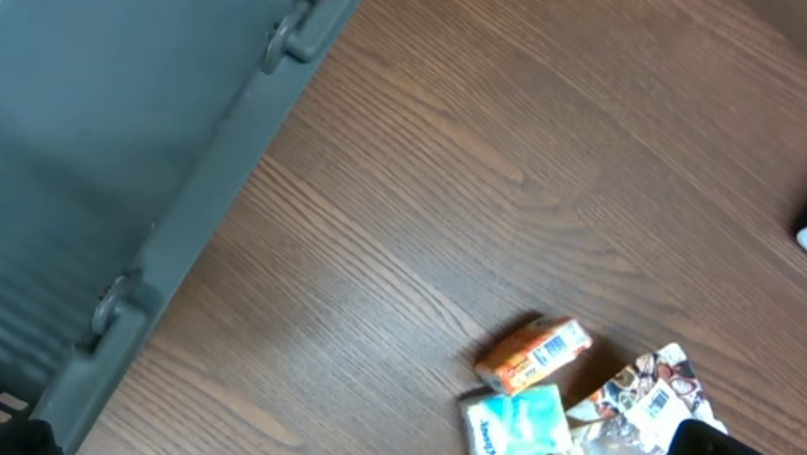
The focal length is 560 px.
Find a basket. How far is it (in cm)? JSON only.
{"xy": [41, 93], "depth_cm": 40.7}
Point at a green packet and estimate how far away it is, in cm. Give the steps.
Location: (515, 425)
Opposite edges: (468, 437), (562, 413)
Size in pixels = √((562 - 468)² + (437 - 413)²) = 97 px
Physical size ≈ 7.6 cm
Distance from the camera = focal length · physical size / size in pixels = 560 · 7.6 / 97 = 43.9 cm
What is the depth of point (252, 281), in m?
0.441
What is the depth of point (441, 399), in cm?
45.0
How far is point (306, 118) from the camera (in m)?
0.450
